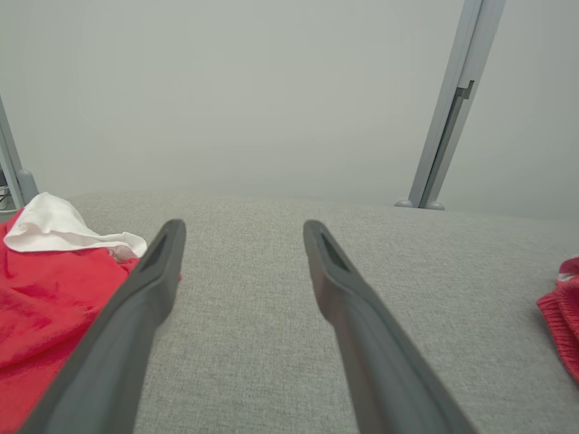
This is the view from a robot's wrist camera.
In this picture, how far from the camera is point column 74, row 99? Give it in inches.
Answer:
I'd estimate 24 inches.
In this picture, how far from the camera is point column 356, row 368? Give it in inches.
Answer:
I'd estimate 3 inches.
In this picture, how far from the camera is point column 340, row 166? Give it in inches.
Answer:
I'd estimate 27 inches.
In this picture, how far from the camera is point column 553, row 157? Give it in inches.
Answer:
I'd estimate 26 inches.
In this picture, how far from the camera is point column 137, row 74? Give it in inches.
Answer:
I'd estimate 23 inches.
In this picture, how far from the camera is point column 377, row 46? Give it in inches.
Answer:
I'd estimate 22 inches.
